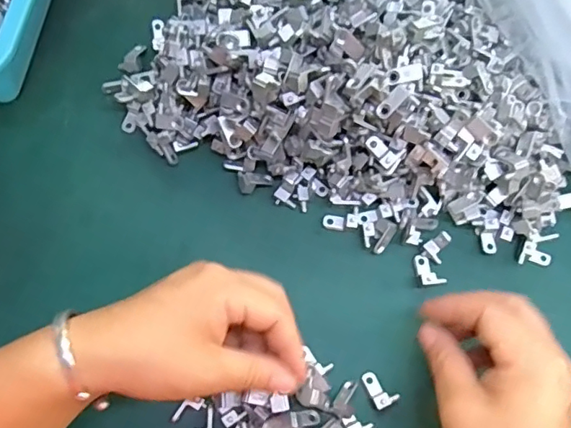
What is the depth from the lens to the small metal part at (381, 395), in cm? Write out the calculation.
Opposite edges: (361, 376), (393, 404)
True size across the view: about 2.7 cm
Size in pixels = sqrt((393 - 361)^2 + (404 - 376)^2) = 43 px
Focal length: about 510 px
Distance = focal length * true size / size in pixels = 510 * 2.7 / 43 = 32.0 cm
